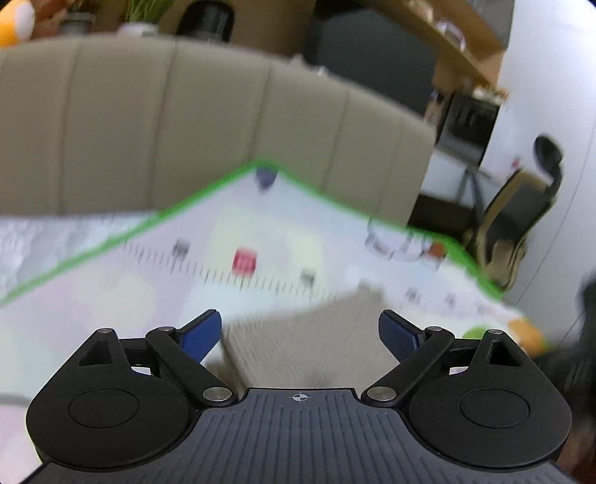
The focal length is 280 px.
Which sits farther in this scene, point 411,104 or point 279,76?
point 411,104

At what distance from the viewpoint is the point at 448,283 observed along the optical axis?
55.5 centimetres

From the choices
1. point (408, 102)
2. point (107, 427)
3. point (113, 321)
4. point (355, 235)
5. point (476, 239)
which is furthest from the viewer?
point (408, 102)

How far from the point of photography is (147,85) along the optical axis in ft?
1.24

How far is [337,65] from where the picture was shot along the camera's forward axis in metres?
0.91

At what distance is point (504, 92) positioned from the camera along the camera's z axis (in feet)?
3.50

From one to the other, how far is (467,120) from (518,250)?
0.78 meters

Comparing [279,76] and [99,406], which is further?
[279,76]

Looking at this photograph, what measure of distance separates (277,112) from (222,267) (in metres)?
0.33

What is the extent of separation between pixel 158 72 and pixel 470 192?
1138 millimetres

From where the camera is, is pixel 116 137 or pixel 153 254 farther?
pixel 116 137

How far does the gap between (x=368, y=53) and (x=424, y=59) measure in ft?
1.09

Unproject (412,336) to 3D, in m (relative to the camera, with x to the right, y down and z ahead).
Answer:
(0.044, 0.038, 0.103)

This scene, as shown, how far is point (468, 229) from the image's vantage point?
0.97 m

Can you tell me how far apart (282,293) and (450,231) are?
84.6 cm

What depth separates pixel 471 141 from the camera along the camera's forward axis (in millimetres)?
1260

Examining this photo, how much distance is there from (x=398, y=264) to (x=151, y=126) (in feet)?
1.86

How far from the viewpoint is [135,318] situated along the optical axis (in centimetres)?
24.8

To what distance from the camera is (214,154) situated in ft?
1.63

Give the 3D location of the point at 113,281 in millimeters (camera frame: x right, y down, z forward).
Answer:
(-234, 44, 277)

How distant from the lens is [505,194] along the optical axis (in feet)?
2.88

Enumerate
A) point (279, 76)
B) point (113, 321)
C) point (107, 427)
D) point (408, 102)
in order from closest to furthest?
point (107, 427) → point (113, 321) → point (279, 76) → point (408, 102)

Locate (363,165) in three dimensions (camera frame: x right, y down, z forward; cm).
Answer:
(14.6, -19.7, 65.8)
